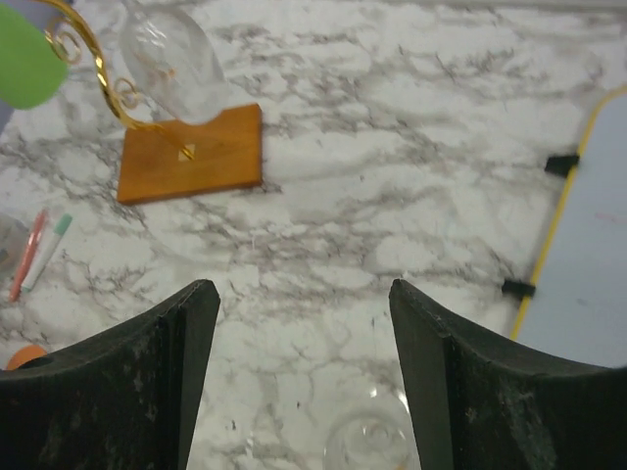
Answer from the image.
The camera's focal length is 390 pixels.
Relative to the camera, the point at (538, 52) sits at a depth of 48.5 centimeters.
Along the optical axis, the point at (296, 161) is offset behind the point at (39, 35) by 14.3 centimeters.
Depth comparison of the point at (69, 135) and the point at (159, 76): the farther is the point at (69, 135).
In this image, the depth of the point at (592, 66) is roughly 46.4 centimeters.
